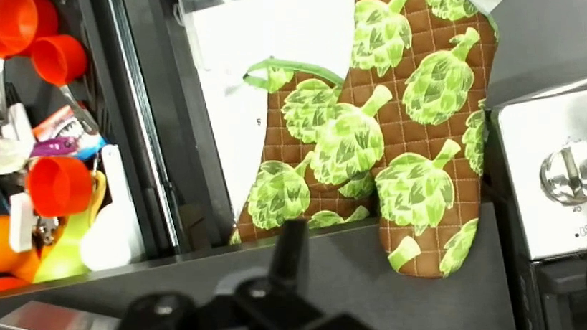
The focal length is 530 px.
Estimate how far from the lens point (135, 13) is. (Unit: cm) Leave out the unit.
68.4
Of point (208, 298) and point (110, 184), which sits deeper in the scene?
point (110, 184)
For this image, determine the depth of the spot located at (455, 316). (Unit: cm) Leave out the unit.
51.4
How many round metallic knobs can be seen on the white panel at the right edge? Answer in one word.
One
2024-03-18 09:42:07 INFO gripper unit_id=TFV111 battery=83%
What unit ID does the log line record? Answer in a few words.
TFV111
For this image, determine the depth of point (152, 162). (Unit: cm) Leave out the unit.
66.6
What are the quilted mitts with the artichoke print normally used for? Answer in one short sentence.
They protect hands from heat when holding hot cookware.
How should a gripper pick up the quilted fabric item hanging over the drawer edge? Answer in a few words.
Pinch the soft fabric and lift
